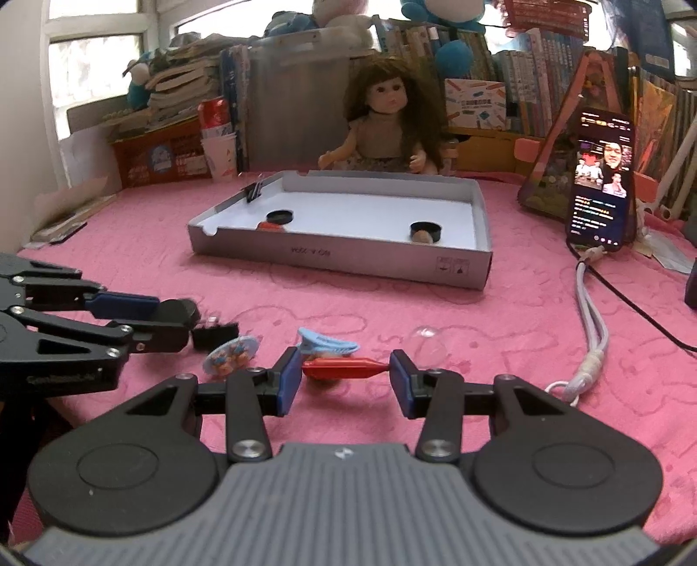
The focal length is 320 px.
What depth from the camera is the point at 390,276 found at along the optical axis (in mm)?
272

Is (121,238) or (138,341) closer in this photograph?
(138,341)

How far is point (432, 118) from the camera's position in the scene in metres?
0.490

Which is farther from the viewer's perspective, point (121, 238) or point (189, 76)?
point (189, 76)

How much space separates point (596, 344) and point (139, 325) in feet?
0.974

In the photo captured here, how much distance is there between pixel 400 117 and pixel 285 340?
43.8 centimetres

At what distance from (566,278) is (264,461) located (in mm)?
308

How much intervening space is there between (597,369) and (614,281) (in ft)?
0.518

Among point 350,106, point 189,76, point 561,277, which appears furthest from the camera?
point 189,76

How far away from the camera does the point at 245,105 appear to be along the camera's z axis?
0.613 m

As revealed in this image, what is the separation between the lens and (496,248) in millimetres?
316

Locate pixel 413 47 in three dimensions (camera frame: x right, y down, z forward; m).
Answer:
(0.139, -0.470, 0.531)

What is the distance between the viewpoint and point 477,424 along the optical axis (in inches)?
5.75

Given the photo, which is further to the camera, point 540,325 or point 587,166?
point 587,166

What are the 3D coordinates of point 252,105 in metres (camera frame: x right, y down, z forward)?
(-0.202, -0.377, 0.616)

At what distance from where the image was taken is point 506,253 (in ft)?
1.001

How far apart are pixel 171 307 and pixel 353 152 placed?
0.453 metres

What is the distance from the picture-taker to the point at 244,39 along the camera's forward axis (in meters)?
0.561

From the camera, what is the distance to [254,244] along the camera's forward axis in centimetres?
29.9

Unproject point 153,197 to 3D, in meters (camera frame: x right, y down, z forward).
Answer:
(-0.415, -0.175, 0.600)

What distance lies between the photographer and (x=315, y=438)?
0.498ft

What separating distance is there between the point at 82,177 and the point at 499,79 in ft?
3.372

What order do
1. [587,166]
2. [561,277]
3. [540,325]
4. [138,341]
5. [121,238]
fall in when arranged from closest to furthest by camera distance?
[138,341], [540,325], [561,277], [587,166], [121,238]
